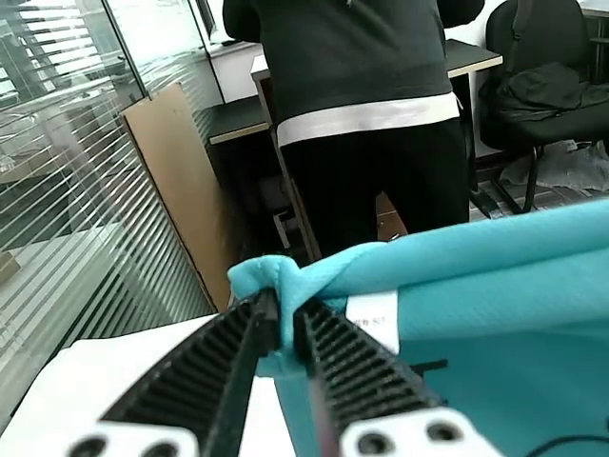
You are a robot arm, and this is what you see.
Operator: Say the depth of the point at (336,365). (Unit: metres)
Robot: 0.097 m.
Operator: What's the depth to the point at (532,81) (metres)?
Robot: 1.702 m.
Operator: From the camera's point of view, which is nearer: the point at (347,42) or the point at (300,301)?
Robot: The point at (300,301).
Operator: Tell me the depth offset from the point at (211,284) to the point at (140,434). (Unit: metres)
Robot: -1.528 m.
